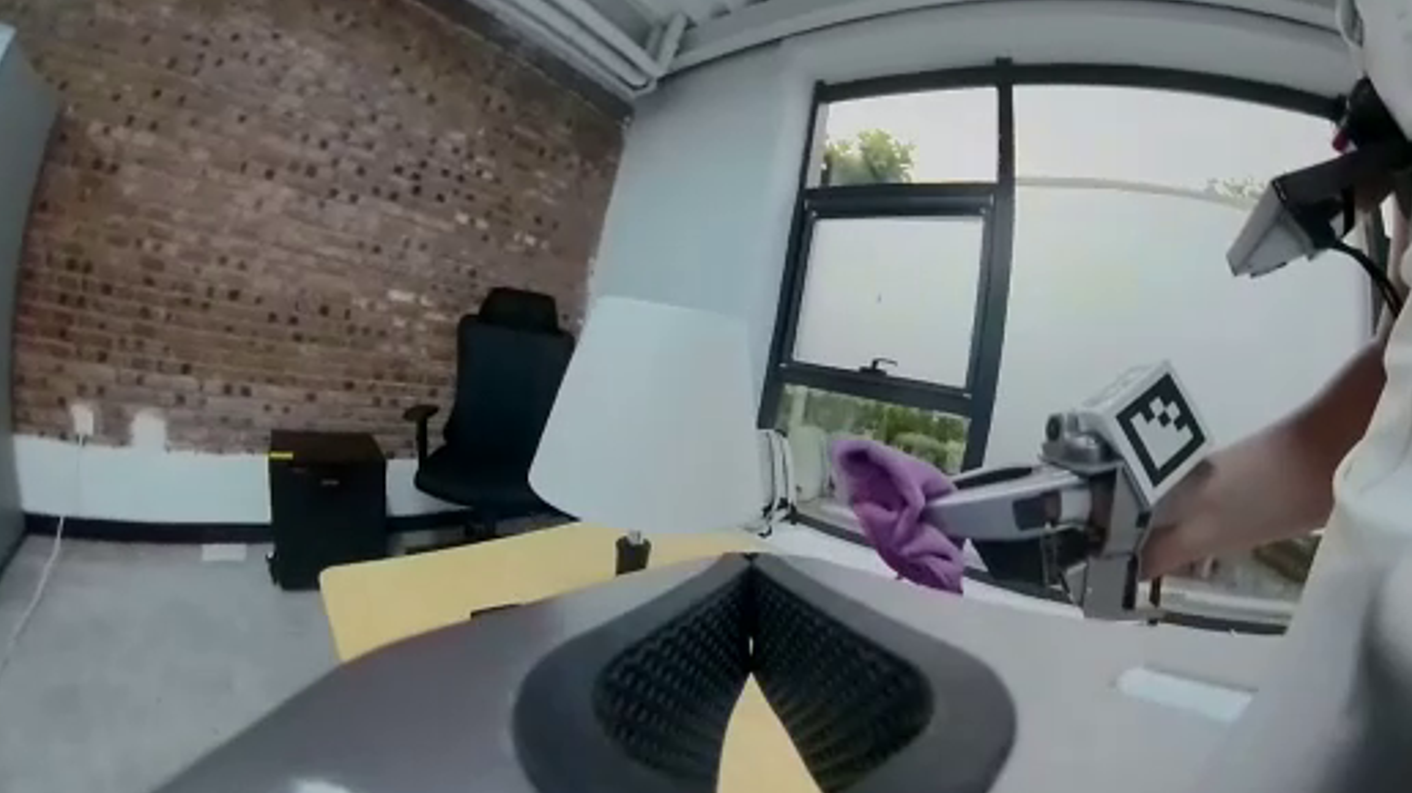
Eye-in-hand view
Input: Does the width of the shade exceed 3.5 in?
A: No
B: Yes
Output: B
Input: distance from the held cloth seen at [896, 504] to the shade seen at [649, 417]?
A: 5.1 in
B: 10.2 in
C: 3.6 in
D: 7.2 in
Output: D
Input: The held cloth is how far from the camera?
A: 8.6 in
B: 15.9 in
Output: A
